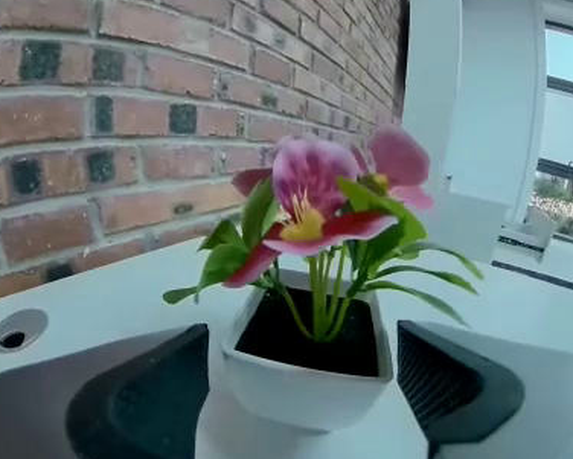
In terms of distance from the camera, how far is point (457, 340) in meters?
0.06

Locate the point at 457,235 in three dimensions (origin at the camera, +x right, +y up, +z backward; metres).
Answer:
(0.868, -0.046, -0.993)

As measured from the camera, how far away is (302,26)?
39.5 centimetres

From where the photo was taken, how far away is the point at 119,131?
0.761ft

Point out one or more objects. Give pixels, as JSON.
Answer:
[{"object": "flowers", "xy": [323, 200]}, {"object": "small white pot", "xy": [300, 394]}]

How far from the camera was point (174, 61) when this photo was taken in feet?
0.81

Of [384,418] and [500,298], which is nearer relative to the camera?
[384,418]

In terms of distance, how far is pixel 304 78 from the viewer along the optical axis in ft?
1.49

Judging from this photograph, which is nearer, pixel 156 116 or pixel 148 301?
pixel 148 301

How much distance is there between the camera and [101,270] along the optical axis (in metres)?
0.24

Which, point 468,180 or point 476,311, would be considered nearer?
point 476,311

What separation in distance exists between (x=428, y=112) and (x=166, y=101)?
1.15 metres

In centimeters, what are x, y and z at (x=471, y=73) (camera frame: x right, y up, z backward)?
(156.3, 131.0, -133.8)

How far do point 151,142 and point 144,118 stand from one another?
33mm

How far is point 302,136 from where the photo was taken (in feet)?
1.69

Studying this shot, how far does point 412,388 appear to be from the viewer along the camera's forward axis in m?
0.07

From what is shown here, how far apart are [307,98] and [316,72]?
0.08 meters

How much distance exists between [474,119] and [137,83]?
2266mm
